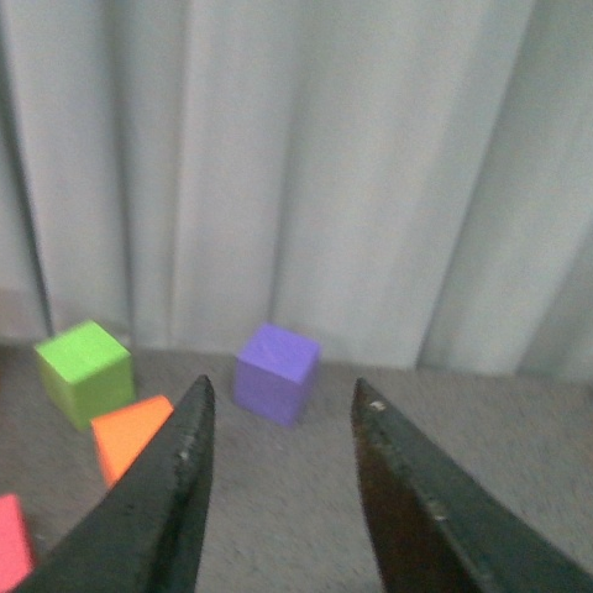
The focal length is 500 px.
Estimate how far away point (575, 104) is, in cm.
38.3
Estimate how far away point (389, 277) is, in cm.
47.2
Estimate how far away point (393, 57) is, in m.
0.369
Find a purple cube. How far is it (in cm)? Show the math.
Position in the image: (278, 361)
Endpoints: (258, 414), (290, 332)
Size in the image = sqrt((290 - 258)^2 + (414 - 332)^2) = 88 px
Real size: about 8.3 cm
Depth = focal length * real size / size in the image = 500 * 8.3 / 88 = 47.2 cm
